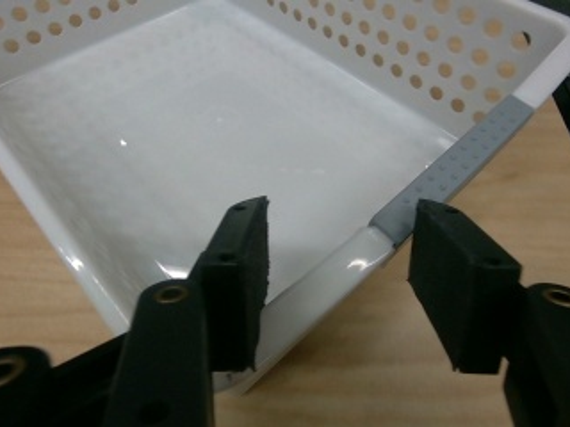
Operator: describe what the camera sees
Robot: Open black gripper fingers are positioned at the near rim of an empty white plastic basket with holes in its sides, sitting on a light wood-look surface.
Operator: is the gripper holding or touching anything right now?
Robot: It doesn't look closed on anything; the fingers are open around the rim of the basket.
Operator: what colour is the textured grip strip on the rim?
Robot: The strip is grey.
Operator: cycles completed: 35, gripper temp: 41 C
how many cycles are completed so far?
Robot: 35 cycles are completed.
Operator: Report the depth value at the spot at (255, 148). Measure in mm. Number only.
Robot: 233
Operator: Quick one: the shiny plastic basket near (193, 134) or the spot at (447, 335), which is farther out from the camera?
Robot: shiny plastic basket near (193, 134)
